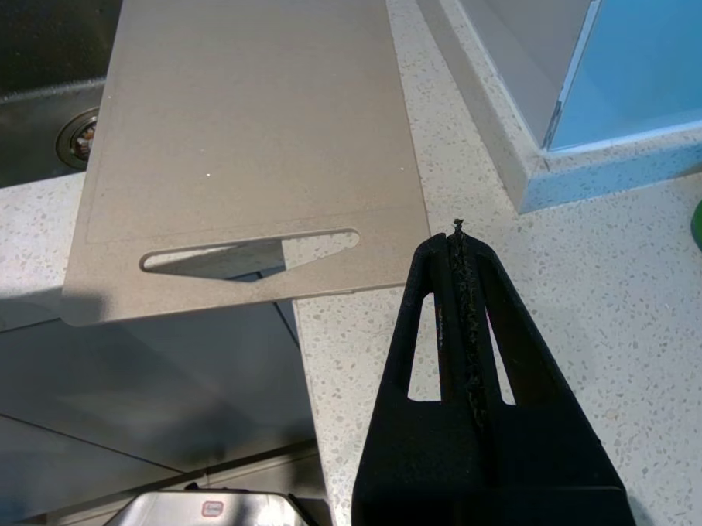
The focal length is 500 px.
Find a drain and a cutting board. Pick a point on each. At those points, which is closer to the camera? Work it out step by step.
Drain: pixel (75, 139), depth ≈ 67.5 cm
Cutting board: pixel (254, 151), depth ≈ 39.7 cm
Compare the depths: 39.7 < 67.5
Answer: cutting board
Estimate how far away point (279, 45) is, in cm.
45.4
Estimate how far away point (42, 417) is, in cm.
51.1
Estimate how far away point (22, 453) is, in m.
0.60
